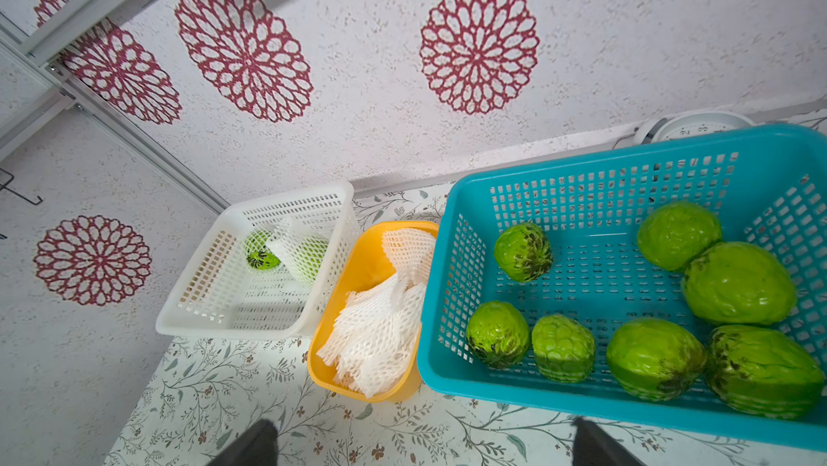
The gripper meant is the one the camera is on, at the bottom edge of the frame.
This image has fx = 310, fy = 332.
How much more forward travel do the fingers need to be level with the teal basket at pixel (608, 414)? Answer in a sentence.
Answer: The along-axis distance from the fingertips to the teal basket at pixel (608, 414) works out to 7.4 centimetres.
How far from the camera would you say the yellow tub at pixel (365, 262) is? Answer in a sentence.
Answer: The range from the camera to the yellow tub at pixel (365, 262) is 51.0 centimetres.
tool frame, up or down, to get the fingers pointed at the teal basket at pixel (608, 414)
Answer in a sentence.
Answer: To aim directly at the teal basket at pixel (608, 414), the end effector must shift, in its own frame, down.
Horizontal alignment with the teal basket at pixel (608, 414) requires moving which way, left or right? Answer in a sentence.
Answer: To bring the tool in line with the teal basket at pixel (608, 414), nudge it right.
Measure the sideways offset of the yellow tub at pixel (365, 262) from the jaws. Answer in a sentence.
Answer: The lateral move that lines the hand up with the yellow tub at pixel (365, 262) is 10.4 centimetres left.
